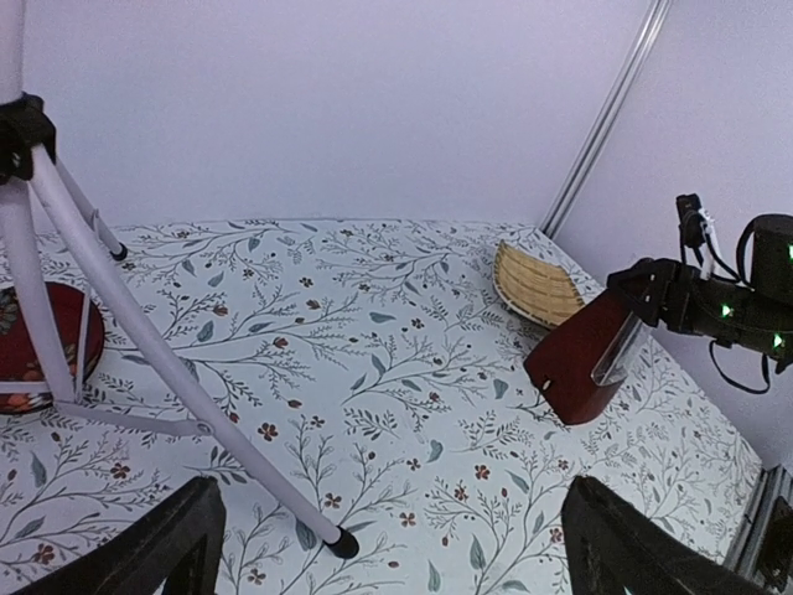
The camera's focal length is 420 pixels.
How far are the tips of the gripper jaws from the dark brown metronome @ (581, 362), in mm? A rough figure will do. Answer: Roughly 403mm.
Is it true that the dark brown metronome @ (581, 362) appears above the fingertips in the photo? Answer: Yes.
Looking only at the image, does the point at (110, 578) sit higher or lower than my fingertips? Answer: Lower.
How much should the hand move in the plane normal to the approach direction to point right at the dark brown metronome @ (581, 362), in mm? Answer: 210mm to the right, 171mm down.
